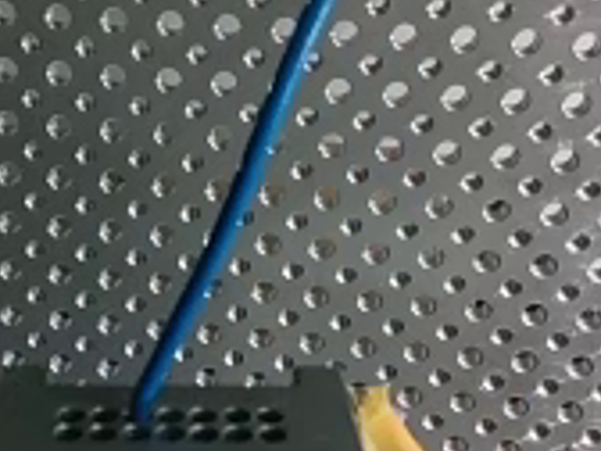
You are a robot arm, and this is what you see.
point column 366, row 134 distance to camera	39.1cm
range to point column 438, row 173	39.7cm
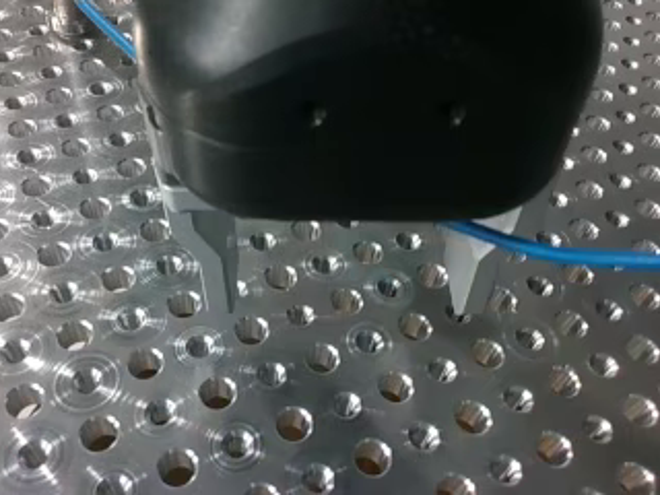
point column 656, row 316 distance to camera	18.8cm
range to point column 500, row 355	17.3cm
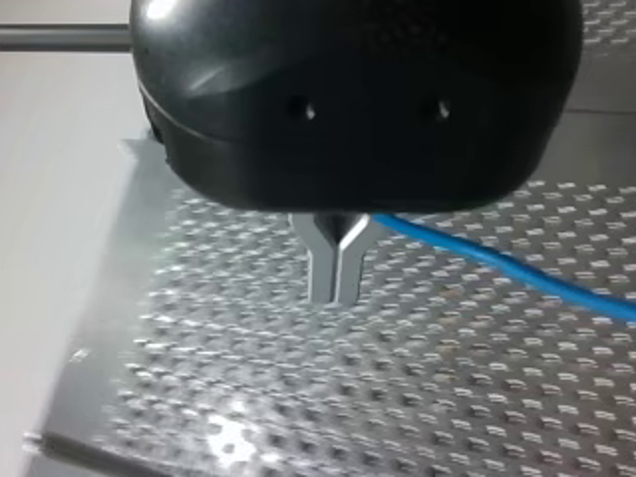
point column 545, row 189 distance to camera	44.2cm
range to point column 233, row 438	39.2cm
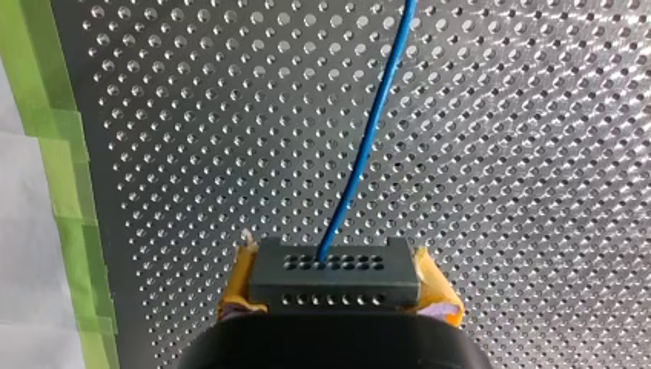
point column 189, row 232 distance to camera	44.8cm
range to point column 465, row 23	35.5cm
